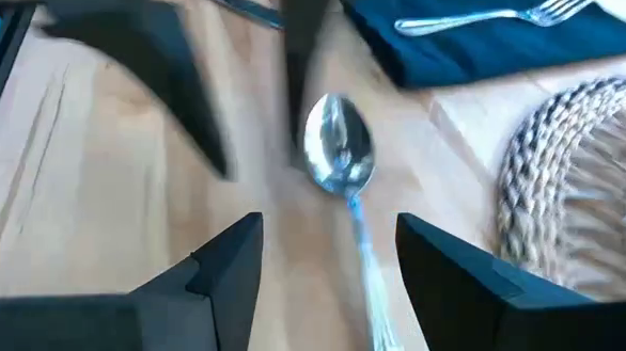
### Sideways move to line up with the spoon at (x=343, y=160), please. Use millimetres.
Right: 9 mm

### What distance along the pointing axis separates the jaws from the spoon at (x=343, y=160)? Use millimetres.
About 73 mm

